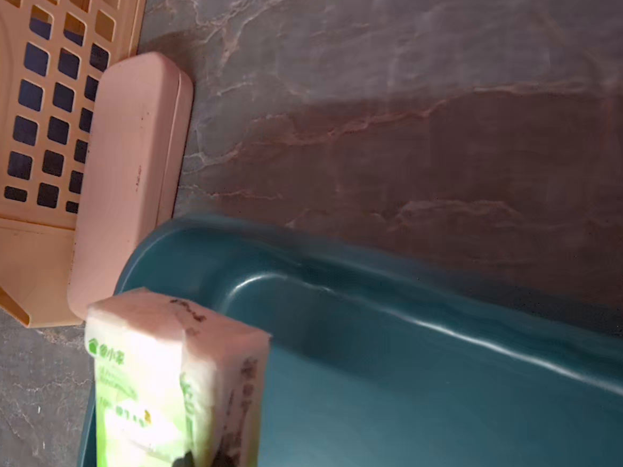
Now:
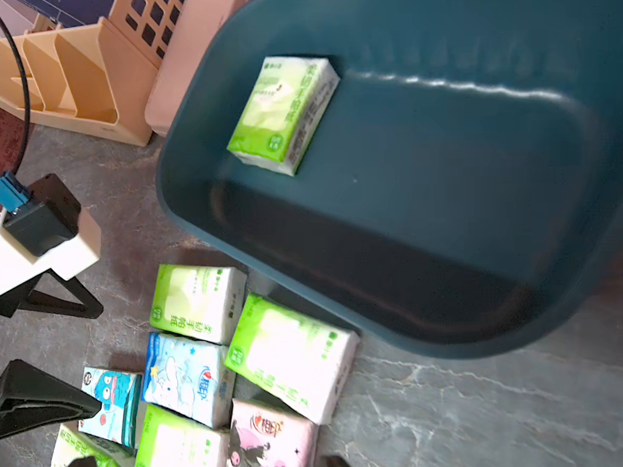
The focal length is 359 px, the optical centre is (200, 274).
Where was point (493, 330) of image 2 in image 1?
out of view
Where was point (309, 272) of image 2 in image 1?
out of view
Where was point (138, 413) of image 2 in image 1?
out of view
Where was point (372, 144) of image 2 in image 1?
[414, 431]
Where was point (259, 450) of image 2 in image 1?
out of view
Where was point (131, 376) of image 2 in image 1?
out of view
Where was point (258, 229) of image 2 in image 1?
out of view
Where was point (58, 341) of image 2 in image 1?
out of view
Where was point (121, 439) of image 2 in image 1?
out of view
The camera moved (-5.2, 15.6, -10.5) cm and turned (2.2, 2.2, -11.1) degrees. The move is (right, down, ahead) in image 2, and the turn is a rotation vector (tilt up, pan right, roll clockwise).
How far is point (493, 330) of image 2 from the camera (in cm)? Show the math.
Match in image 1: out of view, so can't triangulate
Estimated depth ≈ 18.1 cm
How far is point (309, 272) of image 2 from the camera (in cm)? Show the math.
Match in image 1: out of view, so can't triangulate
Estimated depth ≈ 24.8 cm
